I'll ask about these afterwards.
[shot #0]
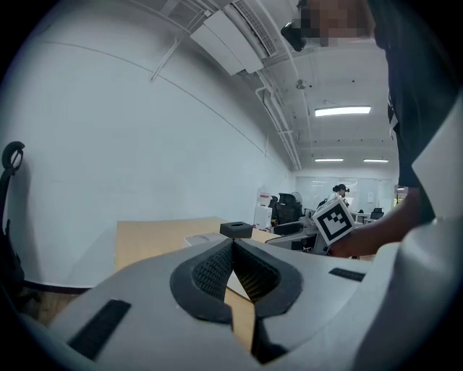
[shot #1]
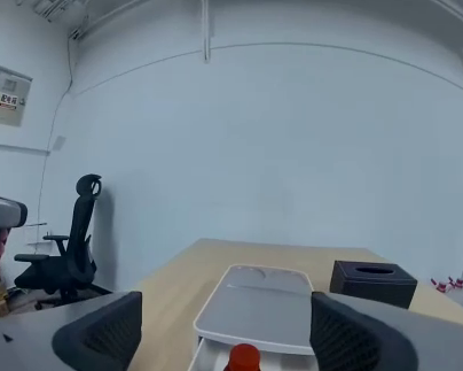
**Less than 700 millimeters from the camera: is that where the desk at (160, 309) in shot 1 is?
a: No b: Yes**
b

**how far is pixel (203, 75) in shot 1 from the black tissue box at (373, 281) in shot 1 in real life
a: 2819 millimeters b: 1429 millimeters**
b

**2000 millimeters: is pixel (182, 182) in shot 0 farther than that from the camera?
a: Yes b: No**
b

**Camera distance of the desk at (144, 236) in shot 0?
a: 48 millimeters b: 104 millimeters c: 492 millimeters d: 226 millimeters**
c

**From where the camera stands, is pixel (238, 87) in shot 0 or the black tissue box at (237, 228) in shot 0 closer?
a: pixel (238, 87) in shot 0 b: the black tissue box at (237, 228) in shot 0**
b

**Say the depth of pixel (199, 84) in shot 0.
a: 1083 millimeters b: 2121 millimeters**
a

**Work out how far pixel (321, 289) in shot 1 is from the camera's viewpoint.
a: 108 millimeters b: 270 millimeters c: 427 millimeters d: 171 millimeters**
c

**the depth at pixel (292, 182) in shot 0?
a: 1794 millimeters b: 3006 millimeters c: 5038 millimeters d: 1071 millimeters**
c

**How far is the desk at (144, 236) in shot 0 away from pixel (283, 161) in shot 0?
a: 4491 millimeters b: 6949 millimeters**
a

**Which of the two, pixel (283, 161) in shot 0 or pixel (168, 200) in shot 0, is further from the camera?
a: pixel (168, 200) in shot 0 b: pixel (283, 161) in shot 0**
b

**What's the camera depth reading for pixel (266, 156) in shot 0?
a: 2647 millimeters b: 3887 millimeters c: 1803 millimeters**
a

